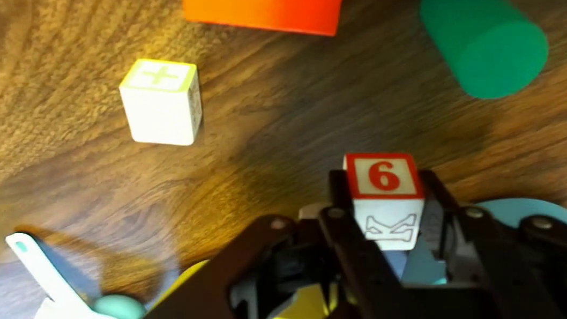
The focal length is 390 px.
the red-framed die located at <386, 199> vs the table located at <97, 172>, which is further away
table

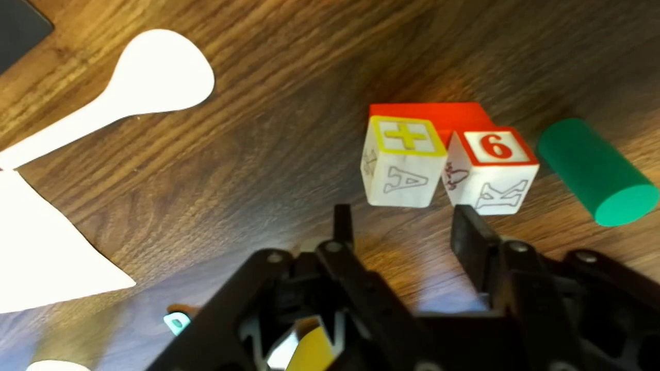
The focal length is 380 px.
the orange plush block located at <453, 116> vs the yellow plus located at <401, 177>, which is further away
orange plush block

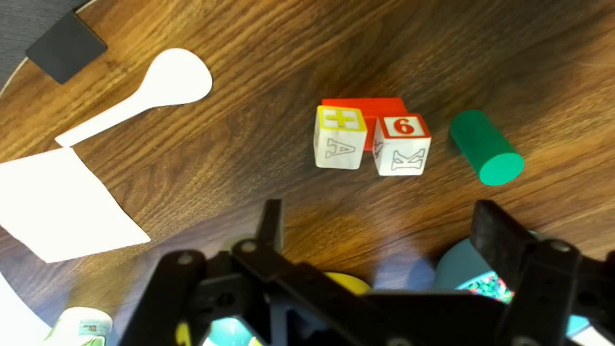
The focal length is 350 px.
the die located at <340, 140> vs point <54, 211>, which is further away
point <54, 211>

